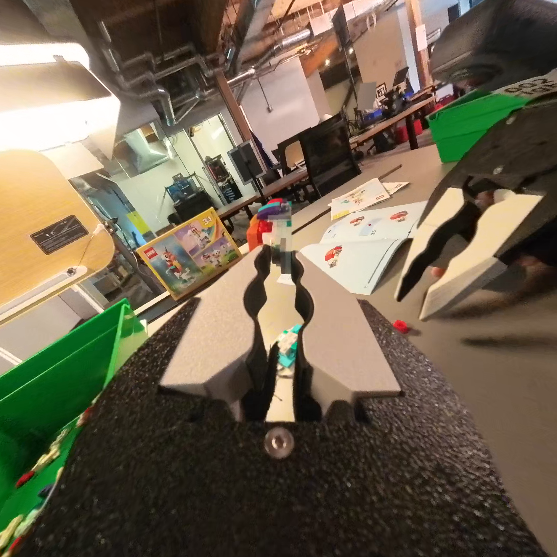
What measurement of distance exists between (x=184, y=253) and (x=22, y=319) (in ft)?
14.71

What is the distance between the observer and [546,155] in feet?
0.47

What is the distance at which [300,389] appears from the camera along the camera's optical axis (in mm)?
204

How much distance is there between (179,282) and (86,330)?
0.785 feet

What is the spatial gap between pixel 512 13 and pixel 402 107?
3844 mm

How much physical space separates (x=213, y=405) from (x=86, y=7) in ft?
15.20

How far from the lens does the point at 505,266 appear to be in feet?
0.50

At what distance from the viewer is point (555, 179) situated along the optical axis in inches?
5.44

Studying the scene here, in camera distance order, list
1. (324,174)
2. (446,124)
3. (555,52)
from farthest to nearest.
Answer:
(324,174) → (446,124) → (555,52)

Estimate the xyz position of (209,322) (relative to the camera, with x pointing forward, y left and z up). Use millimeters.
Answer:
(84, 25, -15)

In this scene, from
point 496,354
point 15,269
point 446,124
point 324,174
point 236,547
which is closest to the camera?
point 236,547

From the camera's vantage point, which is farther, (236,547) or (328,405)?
(328,405)

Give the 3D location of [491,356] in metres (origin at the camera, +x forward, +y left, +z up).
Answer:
(0.162, -0.142, -0.052)

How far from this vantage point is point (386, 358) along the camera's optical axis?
7.3cm

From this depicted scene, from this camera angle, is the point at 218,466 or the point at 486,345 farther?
the point at 486,345

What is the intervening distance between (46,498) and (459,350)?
0.39 meters

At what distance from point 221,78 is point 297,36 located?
1978mm

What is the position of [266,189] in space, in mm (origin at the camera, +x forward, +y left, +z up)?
(2773, 152, 1049)

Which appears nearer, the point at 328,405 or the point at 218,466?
the point at 218,466

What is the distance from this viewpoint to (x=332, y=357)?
0.238ft

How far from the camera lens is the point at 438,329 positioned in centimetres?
19.7

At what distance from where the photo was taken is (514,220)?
148 mm

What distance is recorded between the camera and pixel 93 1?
2.69 m
